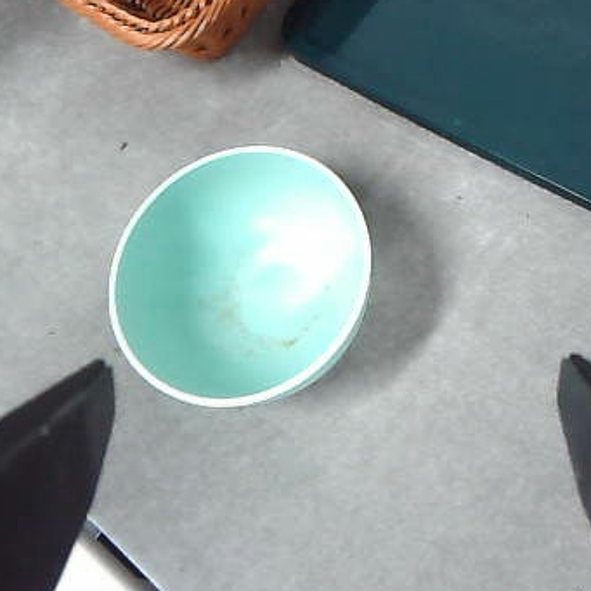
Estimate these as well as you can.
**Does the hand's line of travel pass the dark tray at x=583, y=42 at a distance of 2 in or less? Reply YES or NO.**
NO.

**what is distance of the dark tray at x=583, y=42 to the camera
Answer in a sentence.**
The dark tray at x=583, y=42 sits about 16.1 in away.

